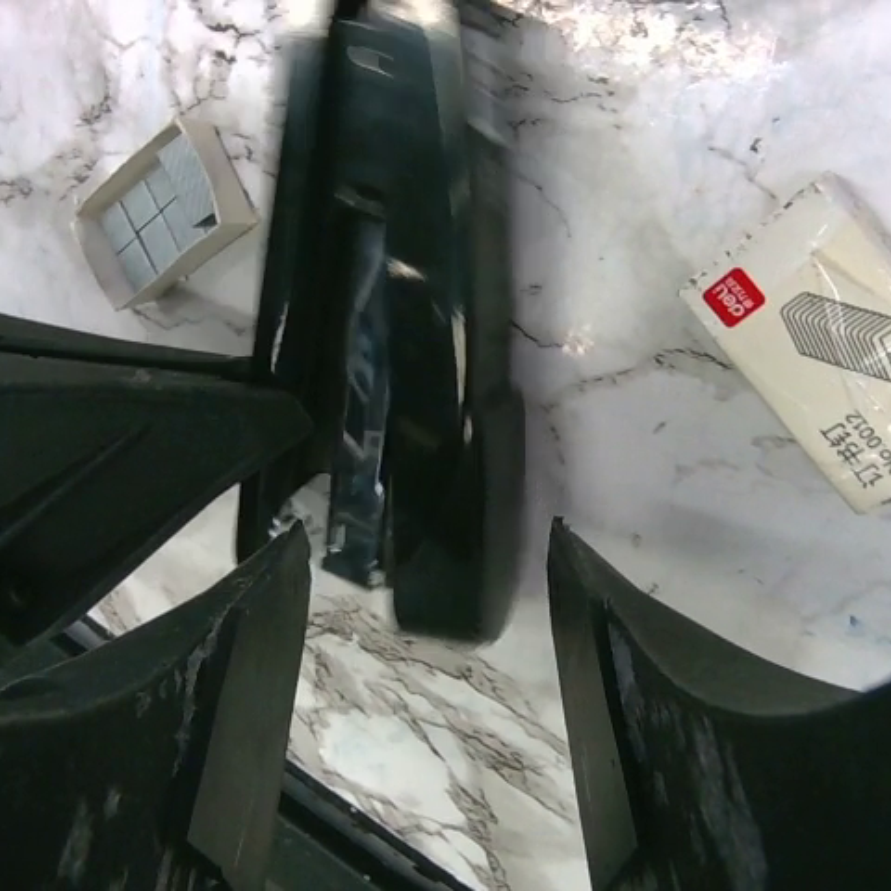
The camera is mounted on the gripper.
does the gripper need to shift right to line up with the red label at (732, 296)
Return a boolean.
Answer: True
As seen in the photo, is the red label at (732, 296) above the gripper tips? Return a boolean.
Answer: True
